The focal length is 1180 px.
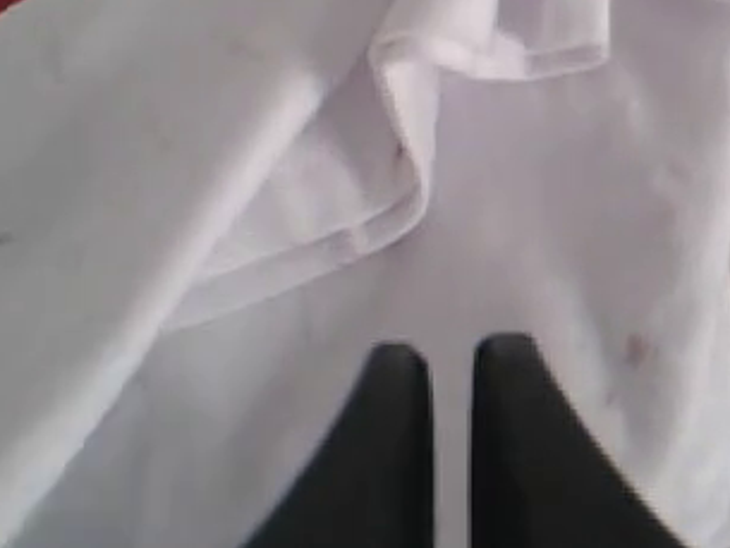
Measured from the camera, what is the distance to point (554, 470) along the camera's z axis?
3.64 inches

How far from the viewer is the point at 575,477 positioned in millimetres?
91

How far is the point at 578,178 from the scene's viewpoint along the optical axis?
188mm

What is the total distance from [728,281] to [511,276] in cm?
3.9

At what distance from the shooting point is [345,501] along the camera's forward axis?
0.09 m

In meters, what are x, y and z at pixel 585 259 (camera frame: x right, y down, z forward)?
(0.035, -0.002, 0.188)

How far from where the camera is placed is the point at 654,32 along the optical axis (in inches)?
7.37

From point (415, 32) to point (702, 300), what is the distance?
65mm

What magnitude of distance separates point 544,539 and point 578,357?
0.355 ft

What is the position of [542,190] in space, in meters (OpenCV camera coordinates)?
(0.029, -0.013, 0.190)

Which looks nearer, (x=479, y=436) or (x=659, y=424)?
(x=479, y=436)

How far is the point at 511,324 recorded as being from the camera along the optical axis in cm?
19.1

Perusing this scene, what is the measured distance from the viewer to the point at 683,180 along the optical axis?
18.7 cm

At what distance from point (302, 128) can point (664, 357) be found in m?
0.07

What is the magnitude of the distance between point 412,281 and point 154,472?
0.193ft

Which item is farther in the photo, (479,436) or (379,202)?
(379,202)

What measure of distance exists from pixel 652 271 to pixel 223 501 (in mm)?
82

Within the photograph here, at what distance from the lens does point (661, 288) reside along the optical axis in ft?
0.62

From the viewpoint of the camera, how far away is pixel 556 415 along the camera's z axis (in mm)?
101

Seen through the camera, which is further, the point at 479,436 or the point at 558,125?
the point at 558,125

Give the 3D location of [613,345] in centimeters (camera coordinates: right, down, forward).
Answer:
(4.0, 1.1, 18.9)
